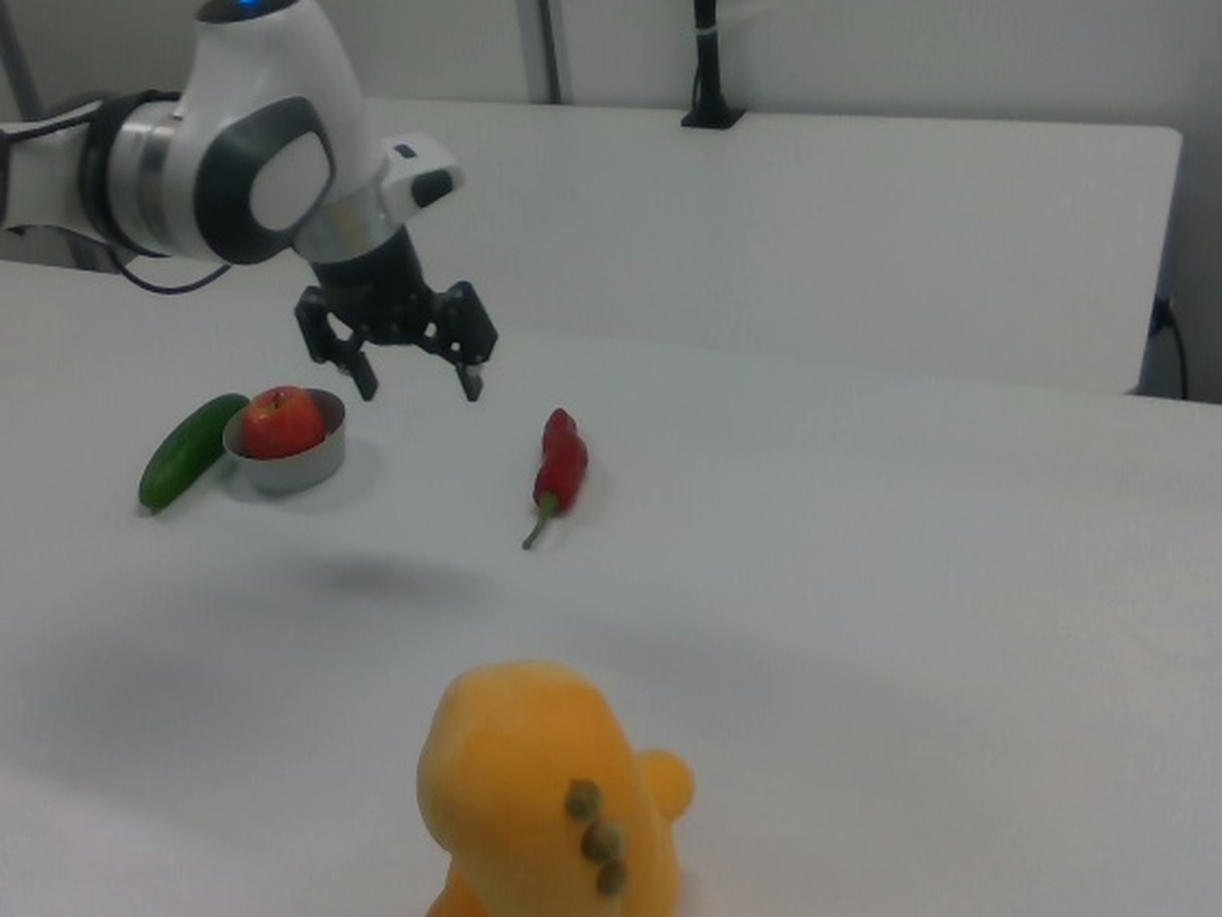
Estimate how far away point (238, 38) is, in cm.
79.9
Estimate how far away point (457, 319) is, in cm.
96.6
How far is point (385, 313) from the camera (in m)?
0.983
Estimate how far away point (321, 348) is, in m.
1.029
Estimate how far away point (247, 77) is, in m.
0.798
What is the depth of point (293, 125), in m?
0.804
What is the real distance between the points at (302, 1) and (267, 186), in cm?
12.3
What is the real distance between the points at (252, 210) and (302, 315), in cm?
22.3
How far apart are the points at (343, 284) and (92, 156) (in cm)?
19.5
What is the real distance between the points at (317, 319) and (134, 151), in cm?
24.2
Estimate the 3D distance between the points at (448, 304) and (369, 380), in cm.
13.8
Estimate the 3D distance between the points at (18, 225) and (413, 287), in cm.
27.6
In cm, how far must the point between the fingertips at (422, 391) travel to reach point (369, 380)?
4.5
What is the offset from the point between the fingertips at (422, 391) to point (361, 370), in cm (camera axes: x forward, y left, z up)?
-0.4, 4.8, 1.7
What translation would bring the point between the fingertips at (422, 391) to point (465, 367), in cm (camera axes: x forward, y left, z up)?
-4.5, -3.7, 1.8
